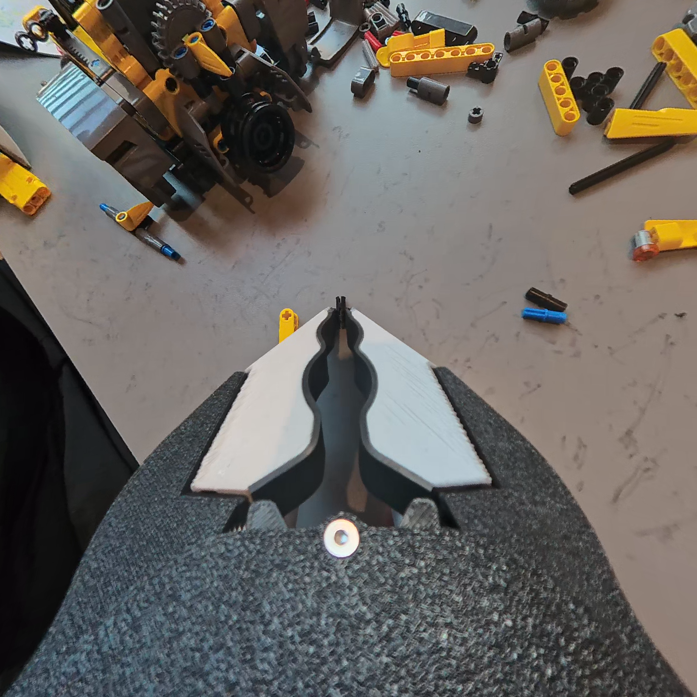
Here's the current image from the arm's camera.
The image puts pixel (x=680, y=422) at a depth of 12.0 cm.
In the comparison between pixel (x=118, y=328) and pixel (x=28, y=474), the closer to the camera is pixel (x=118, y=328).
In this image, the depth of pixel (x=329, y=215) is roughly 16.8 cm.
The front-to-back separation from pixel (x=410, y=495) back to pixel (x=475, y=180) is 8.9 cm.
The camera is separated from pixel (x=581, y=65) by 15.8 cm.
